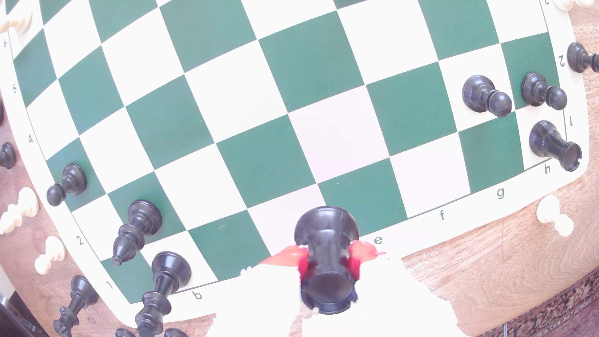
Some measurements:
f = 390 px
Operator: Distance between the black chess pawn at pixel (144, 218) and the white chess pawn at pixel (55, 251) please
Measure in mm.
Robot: approximately 92mm
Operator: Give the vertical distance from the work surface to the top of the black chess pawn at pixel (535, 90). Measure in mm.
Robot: approximately 30mm
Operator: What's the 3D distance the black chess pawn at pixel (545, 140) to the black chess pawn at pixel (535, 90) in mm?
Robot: approximately 27mm
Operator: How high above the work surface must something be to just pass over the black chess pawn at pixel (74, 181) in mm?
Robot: approximately 30mm
